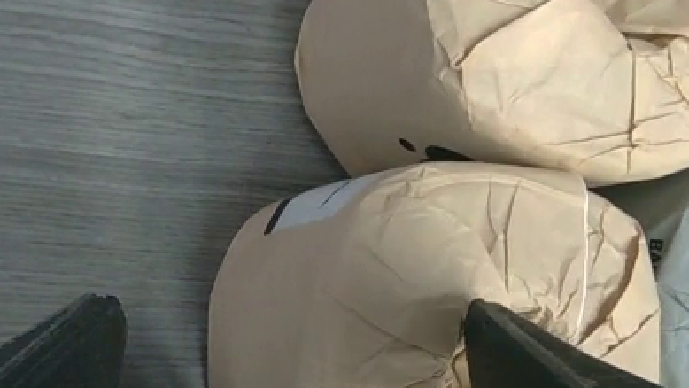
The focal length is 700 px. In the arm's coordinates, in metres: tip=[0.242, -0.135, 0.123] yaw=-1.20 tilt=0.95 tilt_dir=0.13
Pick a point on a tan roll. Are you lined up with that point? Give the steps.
Tan roll: at (348, 284)
Spot straight below the gripper: (273, 313)
Offset right in the picture ≈ 0.011 m
Offset up in the picture ≈ 0.008 m
Picture right, in the arm's axes = (cos(yaw), sin(yaw)) = (cos(-1.20), sin(-1.20)) = (0.362, -0.932)
Picture up, in the arm's axes = (-sin(yaw), cos(yaw)) = (0.932, 0.362)
Move = offset right × picture right + offset up × picture up = 0.011 × (0.362, -0.932) + 0.008 × (0.932, 0.362) = (0.011, -0.007) m
Target = tip + move = (0.242, -0.135) + (0.011, -0.007) = (0.253, -0.142) m
Length of the move = √(0.011² + (-0.007)²) = 0.013 m
Lined up (within 0.02 m)? 0.013 < 0.02, so yes
